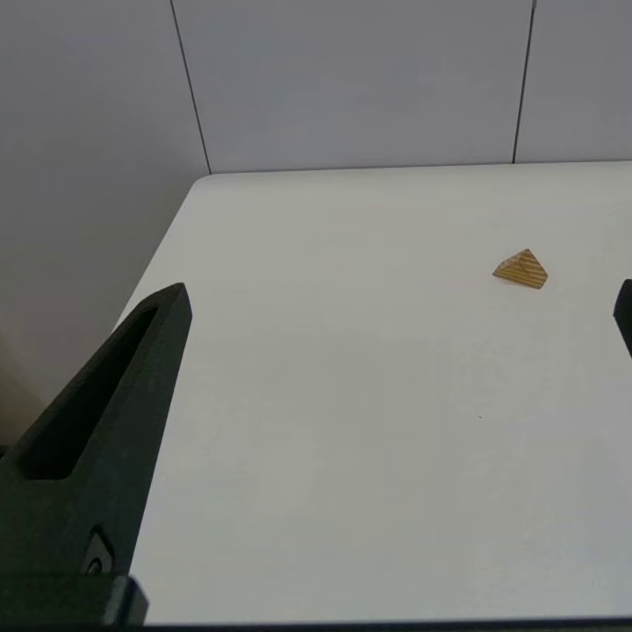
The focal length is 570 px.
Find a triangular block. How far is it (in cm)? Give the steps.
Location: (523, 270)
Opposite edges: (504, 260), (546, 273)
Size in the image = sqrt((546 - 504)**2 + (273 - 260)**2) = 44 px
Actual size ~ 4.2 cm
Distance from the camera = focal length * actual size / size in the image = 570 * 4.2 / 44 = 54.4 cm
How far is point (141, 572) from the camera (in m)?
0.33
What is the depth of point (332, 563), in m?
0.33
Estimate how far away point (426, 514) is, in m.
0.35
